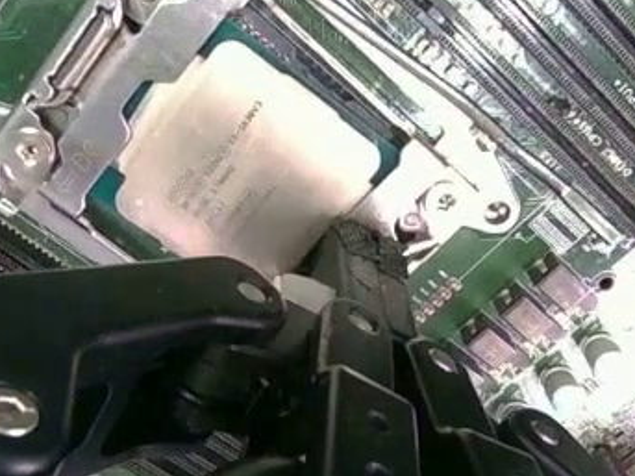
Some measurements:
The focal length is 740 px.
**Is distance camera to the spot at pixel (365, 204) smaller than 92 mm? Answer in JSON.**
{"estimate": false}

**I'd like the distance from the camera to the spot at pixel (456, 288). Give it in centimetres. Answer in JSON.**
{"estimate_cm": 16.6}

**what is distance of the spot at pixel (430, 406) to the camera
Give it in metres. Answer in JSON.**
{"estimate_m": 0.108}

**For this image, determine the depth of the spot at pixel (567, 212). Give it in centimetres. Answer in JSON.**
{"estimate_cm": 15.9}

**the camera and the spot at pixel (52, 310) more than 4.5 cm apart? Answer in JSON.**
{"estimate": true}

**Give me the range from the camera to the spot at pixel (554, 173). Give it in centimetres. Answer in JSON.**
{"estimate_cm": 15.5}

